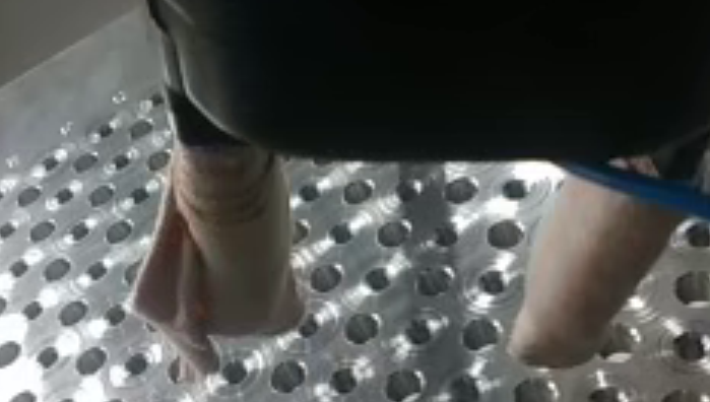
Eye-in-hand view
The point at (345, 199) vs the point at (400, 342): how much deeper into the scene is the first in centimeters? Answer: Around 3.9 centimetres
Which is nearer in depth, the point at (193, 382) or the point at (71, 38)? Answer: The point at (193, 382)
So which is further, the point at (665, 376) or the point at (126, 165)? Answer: The point at (126, 165)
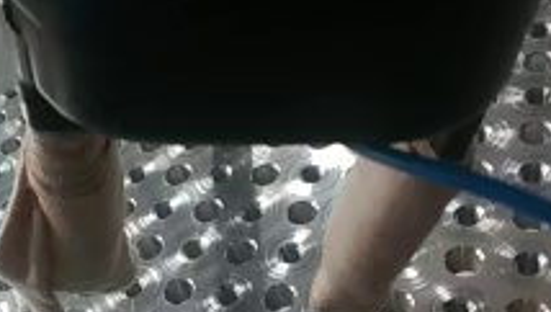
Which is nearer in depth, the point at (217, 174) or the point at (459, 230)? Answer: The point at (459, 230)
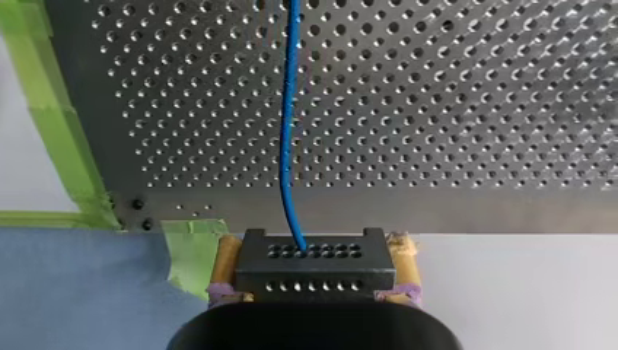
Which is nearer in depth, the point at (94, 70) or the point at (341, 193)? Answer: The point at (94, 70)
